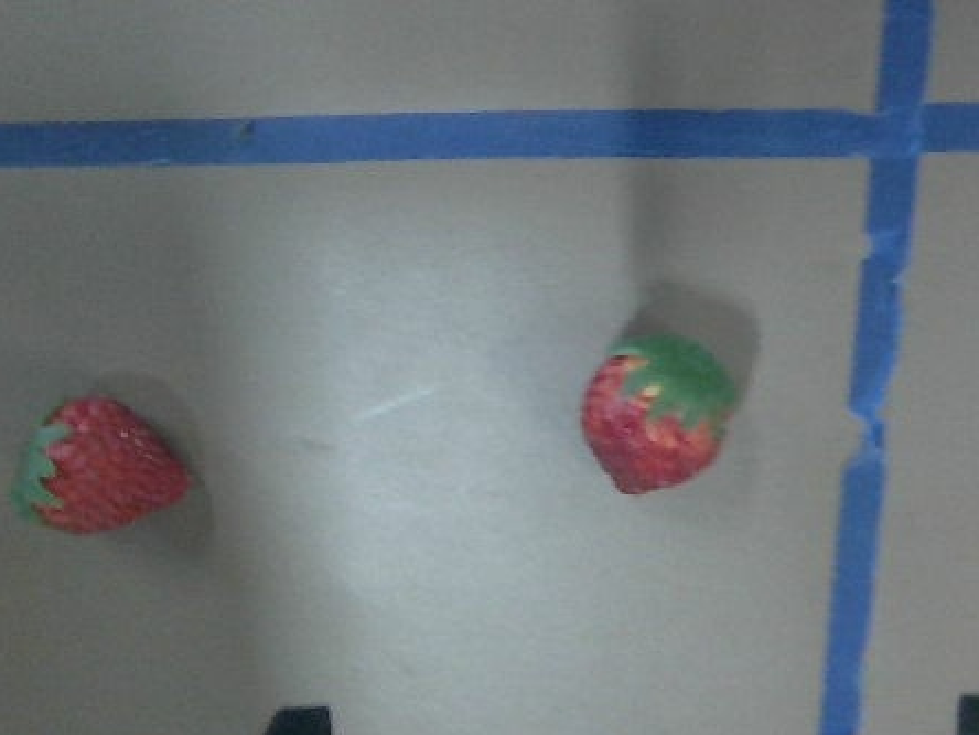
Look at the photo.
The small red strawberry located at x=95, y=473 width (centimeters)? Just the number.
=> 3.0
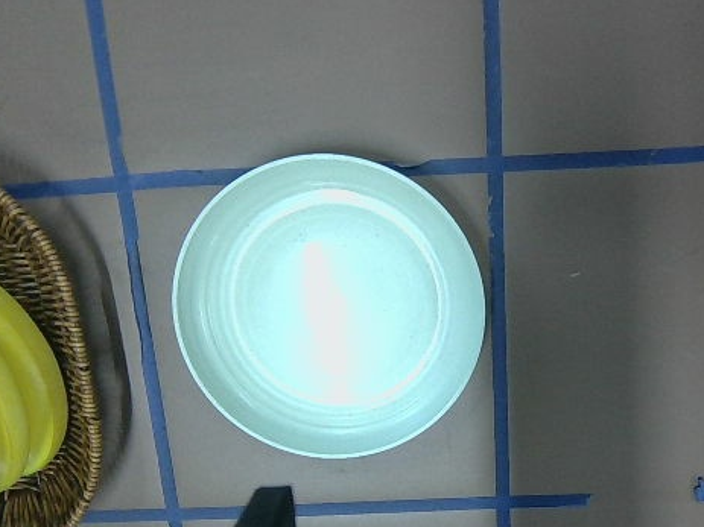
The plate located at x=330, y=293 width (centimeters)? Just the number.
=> 19.7
